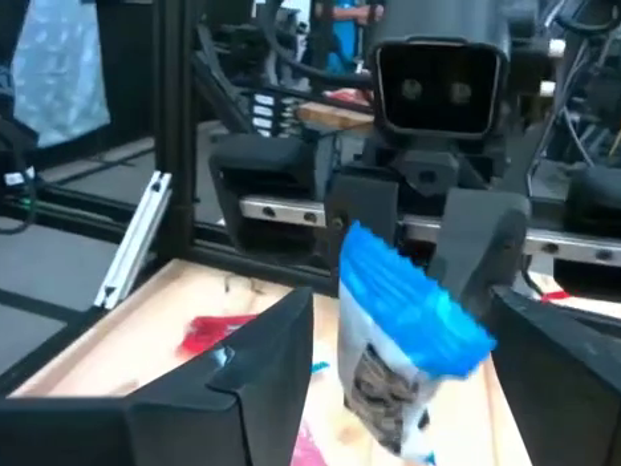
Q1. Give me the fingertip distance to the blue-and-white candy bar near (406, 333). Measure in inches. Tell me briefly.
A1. The blue-and-white candy bar near (406, 333) is located 0.8 in from the end effector's fingertips.

